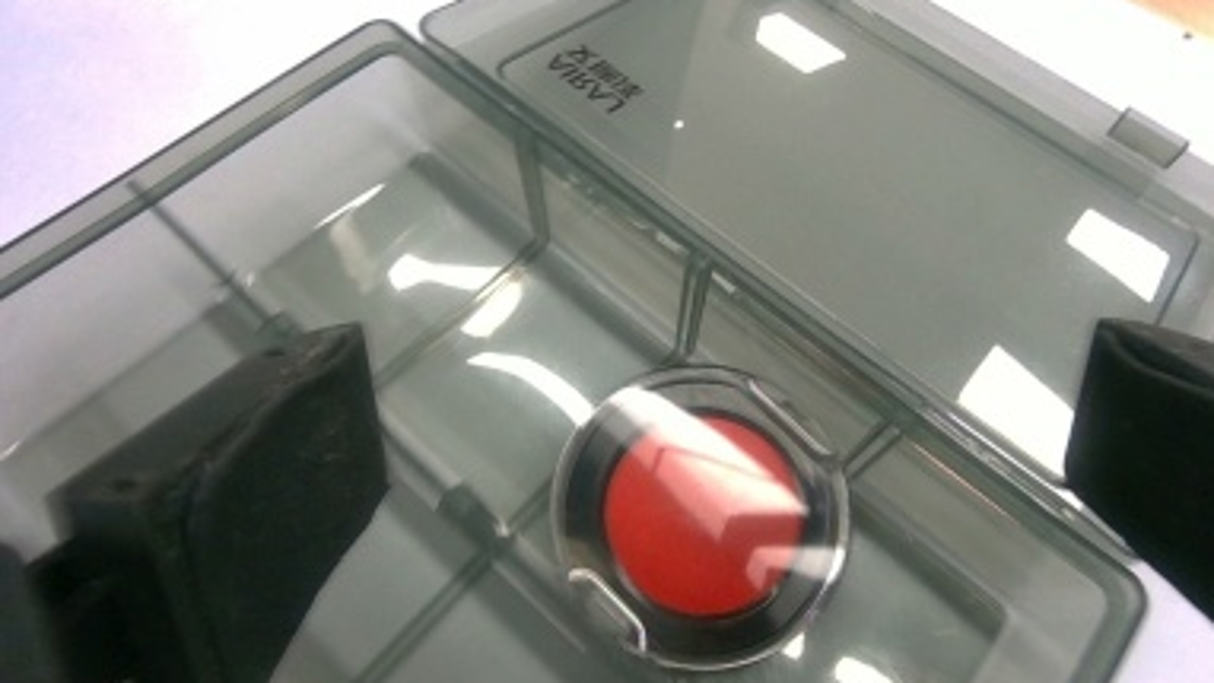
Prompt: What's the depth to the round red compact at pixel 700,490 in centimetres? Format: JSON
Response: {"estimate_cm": 15.2}

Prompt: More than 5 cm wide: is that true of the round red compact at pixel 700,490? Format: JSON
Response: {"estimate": true}

